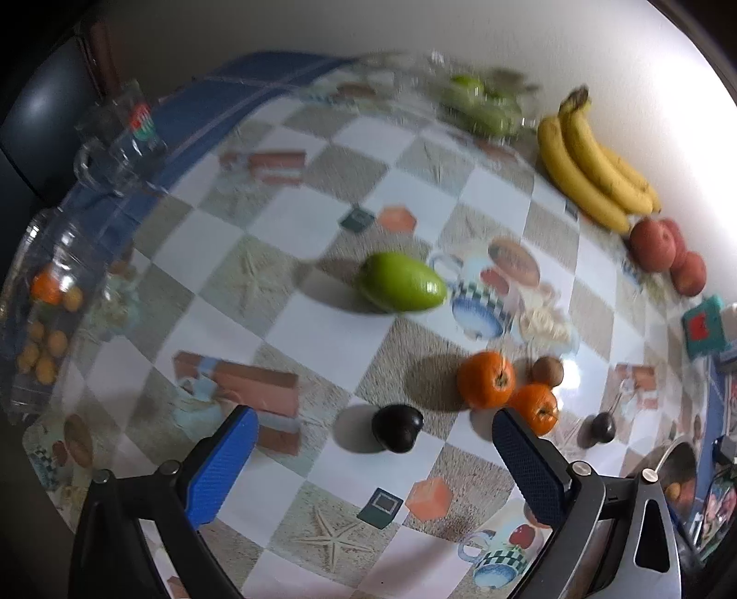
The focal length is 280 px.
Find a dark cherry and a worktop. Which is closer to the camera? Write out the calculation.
Dark cherry: pixel (397, 428), depth ~ 14.7 cm
Worktop: pixel (322, 332), depth ~ 18.0 cm
Comparison: 14.7 < 18.0
Answer: dark cherry
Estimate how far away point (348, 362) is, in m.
0.176
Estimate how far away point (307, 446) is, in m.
0.157
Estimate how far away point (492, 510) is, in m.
0.153
